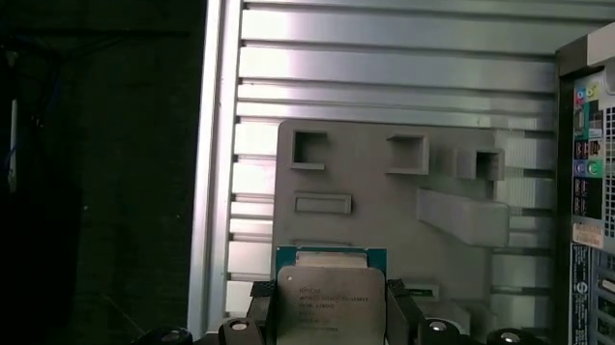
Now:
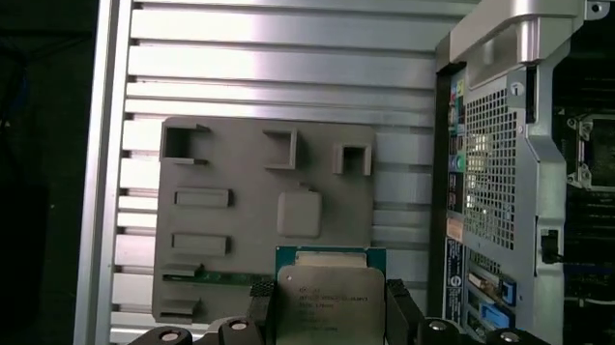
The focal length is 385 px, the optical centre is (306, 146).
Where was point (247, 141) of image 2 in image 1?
[365, 145]
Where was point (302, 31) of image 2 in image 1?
[418, 33]
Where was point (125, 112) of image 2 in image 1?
[235, 115]
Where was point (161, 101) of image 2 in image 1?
[273, 105]
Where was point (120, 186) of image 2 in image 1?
[232, 191]
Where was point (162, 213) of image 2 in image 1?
[279, 219]
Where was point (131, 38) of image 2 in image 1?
[240, 39]
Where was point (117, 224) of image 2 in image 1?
[229, 231]
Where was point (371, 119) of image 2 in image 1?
[489, 123]
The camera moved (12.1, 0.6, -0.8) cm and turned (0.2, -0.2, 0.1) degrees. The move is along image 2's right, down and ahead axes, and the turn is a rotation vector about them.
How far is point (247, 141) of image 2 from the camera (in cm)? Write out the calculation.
Same point in image 1: (365, 145)
Lens distortion: small
Corrected for the turn = (365, 145) rotated by (-0.2, 0.2, -0.1) degrees = (366, 146)
Parallax in x = 366 - 247 = 119 px
Pixels from centre = 366 - 306 = 60 px
Depth = (focal length * move right - pixels from centre * move ahead) / parallax = (385 * 12.1 - 60 * (-0.8)) / 119 = (4658.5 - (-48)) / 119 = 4706.5 / 119 = 39.6 cm
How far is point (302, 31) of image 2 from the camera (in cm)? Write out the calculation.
Same point in image 1: (418, 33)
Lens distortion: small
Corrected for the turn = (418, 33) rotated by (-0.2, 0.2, -0.1) degrees = (419, 34)
Parallax in x = 419 - 302 = 117 px
Pixels from centre = 419 - 306 = 113 px
Depth = (focal length * move right - pixels from centre * move ahead) / parallax = (385 * 12.1 - 113 * (-0.8)) / 117 = (4658.5 - (-90.4)) / 117 = 4748.9 / 117 = 40.6 cm
